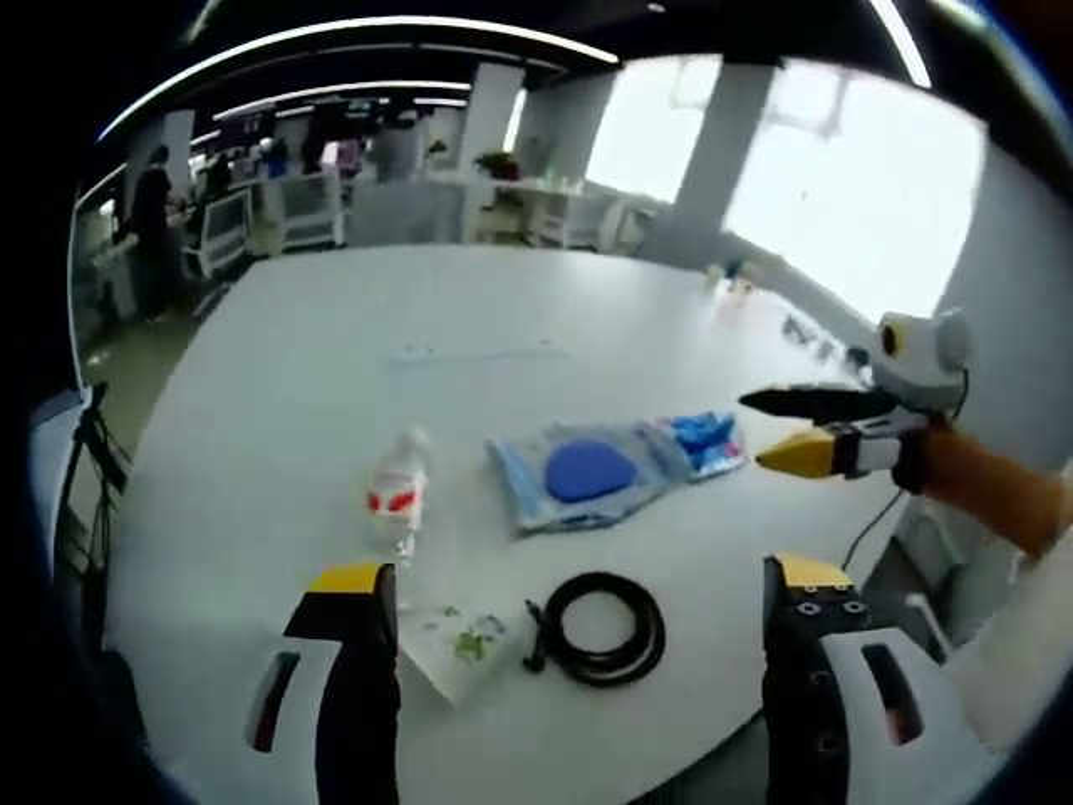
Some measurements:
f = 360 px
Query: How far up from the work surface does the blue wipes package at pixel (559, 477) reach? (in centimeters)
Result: 2.9
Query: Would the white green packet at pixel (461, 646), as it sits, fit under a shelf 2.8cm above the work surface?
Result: no
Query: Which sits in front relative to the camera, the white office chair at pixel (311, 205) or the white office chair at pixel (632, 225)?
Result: white office chair at pixel (311, 205)
